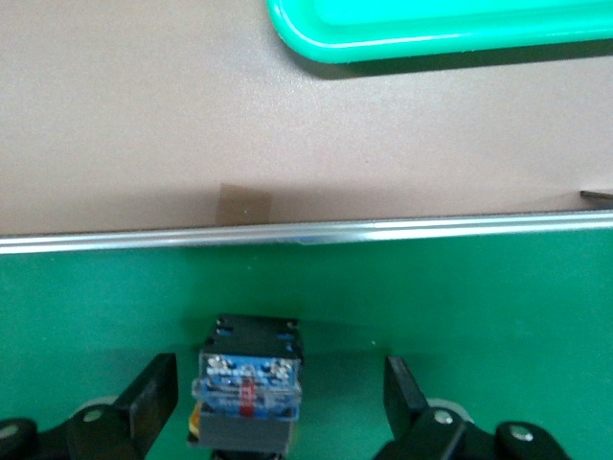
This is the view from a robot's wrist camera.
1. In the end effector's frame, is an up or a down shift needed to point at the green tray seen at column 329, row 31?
up
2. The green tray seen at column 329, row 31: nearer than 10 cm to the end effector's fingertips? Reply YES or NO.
NO
